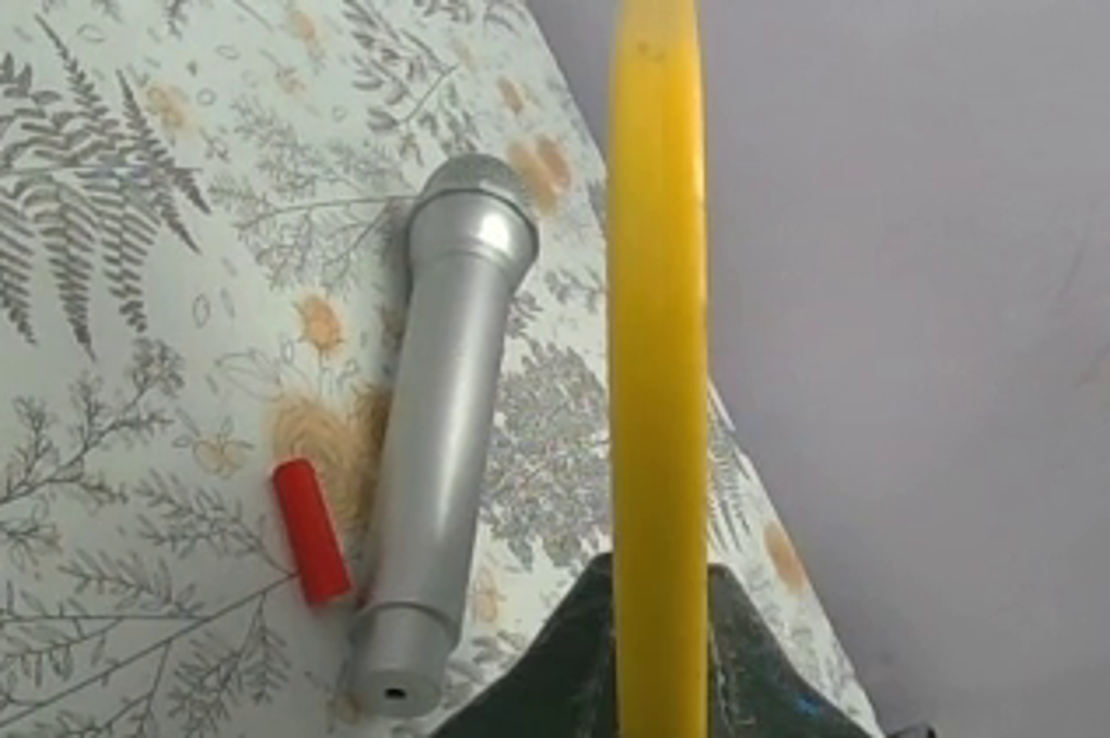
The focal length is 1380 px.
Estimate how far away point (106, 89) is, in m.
0.400
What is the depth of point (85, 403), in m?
0.338
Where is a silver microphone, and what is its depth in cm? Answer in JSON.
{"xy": [470, 236], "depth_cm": 48.7}
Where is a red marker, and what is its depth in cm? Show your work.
Location: (323, 571)
Endpoints: (289, 459), (331, 600)
Size in pixels = sqrt((331 - 289)^2 + (600 - 459)^2) = 147 px
Actual size ≈ 4.2 cm
Distance = focal length * actual size / size in pixels = 1380 * 4.2 / 147 = 39.4 cm
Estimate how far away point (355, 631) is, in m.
0.387
